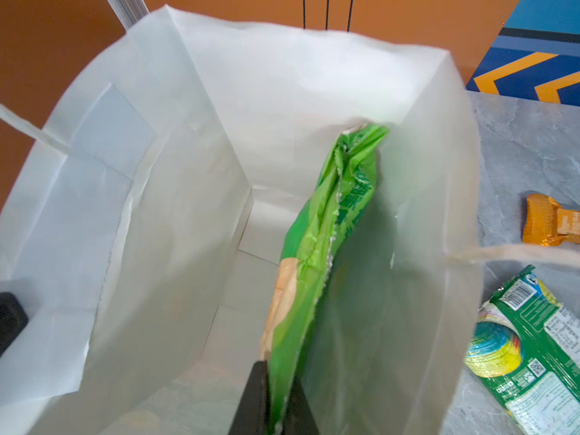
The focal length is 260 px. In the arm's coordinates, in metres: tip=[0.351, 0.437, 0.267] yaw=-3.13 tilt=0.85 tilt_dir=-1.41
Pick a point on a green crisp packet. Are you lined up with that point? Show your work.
Green crisp packet: at (577, 401)
Where the gripper would land, going straight down: (303, 346)
Offset right in the picture ≈ 0.263 m
Offset up in the picture ≈ -0.045 m
Picture right, in the arm's axes = (cos(yaw), sin(yaw)) = (cos(-3.13), sin(-3.13)) = (-1.000, -0.012)
Picture up, in the arm's axes = (-sin(yaw), cos(yaw)) = (0.012, -1.000)
Move = offset right · picture right + offset up · picture up = 0.263 · (-1.000, -0.012) + (-0.045) · (0.012, -1.000) = (-0.264, 0.042) m
New position = tip + move = (0.351, 0.437) + (-0.264, 0.042) = (0.087, 0.479) m
Length of the move = √((-0.264)² + 0.042²) = 0.267 m
Lined up (within 0.02 m)? 0.267 ≥ 0.02, so no
